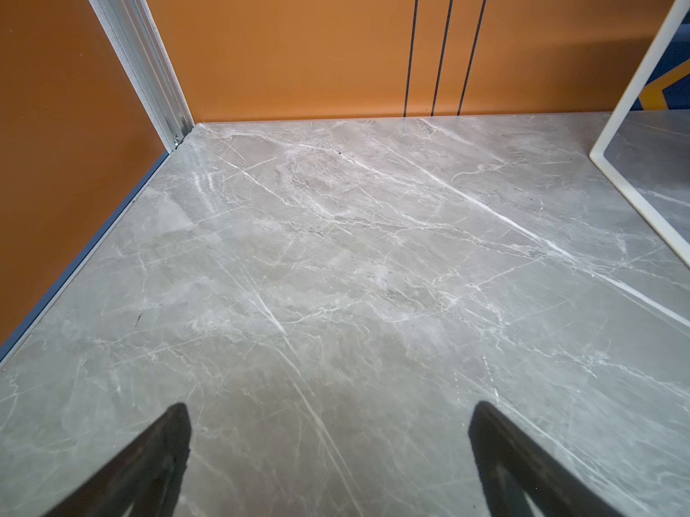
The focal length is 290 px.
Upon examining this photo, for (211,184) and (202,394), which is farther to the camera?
(211,184)

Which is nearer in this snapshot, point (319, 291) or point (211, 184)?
point (319, 291)

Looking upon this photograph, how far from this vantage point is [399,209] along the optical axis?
0.868 feet

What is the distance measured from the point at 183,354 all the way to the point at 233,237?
0.329ft

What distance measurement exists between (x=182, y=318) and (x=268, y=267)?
70 mm

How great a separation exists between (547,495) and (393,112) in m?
0.423

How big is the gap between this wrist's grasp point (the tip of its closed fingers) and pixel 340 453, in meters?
0.071

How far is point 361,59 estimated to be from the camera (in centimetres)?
36.7

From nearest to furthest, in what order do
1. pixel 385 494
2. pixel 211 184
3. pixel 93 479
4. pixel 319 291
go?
pixel 93 479 < pixel 385 494 < pixel 319 291 < pixel 211 184

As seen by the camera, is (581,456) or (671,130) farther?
(671,130)

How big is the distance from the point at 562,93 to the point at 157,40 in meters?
0.524

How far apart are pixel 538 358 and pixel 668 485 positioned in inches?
2.53

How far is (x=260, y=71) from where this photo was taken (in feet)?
1.255

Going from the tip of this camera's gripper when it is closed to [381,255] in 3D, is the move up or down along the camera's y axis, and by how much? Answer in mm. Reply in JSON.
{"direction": "up", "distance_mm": 52}

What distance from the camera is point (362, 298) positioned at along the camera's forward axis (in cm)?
20.7

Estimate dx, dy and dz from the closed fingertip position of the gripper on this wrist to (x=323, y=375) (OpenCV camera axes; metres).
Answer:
(-0.008, 0.017, 0.081)

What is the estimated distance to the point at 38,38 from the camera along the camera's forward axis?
25.1 cm

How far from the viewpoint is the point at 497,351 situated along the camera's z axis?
0.181 m

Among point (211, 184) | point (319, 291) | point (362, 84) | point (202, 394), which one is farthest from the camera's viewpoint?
point (362, 84)

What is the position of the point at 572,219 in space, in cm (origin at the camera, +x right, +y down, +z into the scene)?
(18.6, -3.0, 24.7)

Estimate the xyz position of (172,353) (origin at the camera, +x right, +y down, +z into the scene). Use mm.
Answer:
(-114, 59, 187)

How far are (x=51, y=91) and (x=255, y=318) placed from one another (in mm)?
296

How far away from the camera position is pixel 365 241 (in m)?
0.241

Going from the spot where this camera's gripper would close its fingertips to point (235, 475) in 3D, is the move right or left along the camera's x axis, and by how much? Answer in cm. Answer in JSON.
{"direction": "left", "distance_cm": 5.0}

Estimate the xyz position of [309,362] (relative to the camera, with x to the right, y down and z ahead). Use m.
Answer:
(-0.022, 0.060, 0.181)

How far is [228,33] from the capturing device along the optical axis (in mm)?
353

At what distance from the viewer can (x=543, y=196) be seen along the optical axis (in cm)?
26.5
